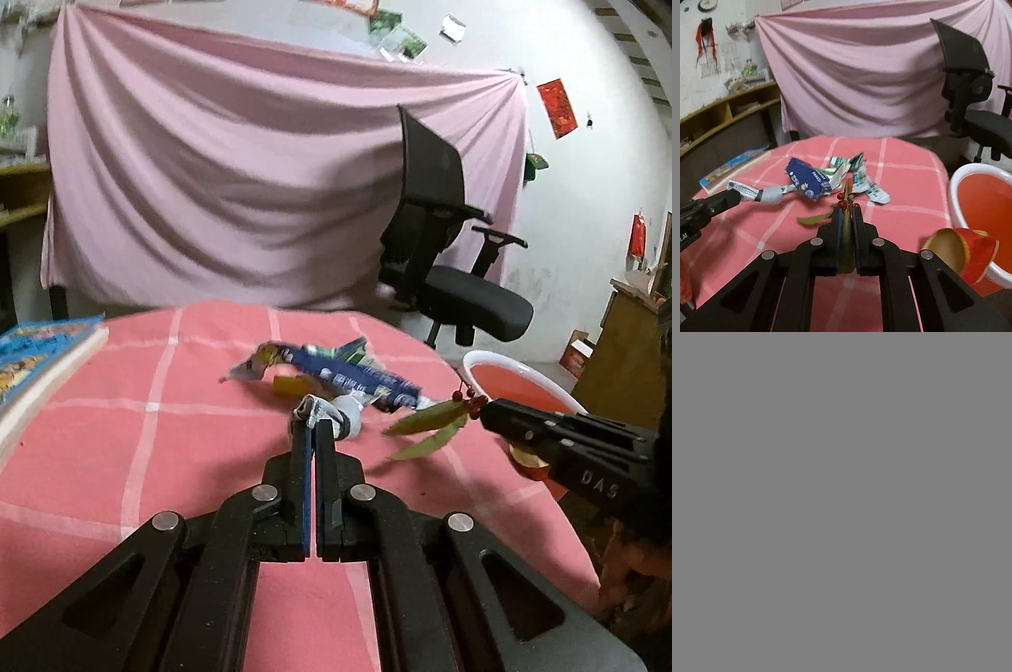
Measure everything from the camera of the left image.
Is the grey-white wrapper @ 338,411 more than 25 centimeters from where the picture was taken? No
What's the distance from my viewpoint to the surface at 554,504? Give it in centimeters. Around 19.2 centimeters.
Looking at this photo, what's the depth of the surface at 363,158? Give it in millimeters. The surface at 363,158 sits about 945 millimeters away.
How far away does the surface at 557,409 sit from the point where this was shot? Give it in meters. It's about 0.437 meters away.
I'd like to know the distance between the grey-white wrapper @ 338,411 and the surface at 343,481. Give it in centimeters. 5.8 centimeters
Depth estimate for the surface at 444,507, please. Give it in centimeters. Approximately 17.7 centimeters.
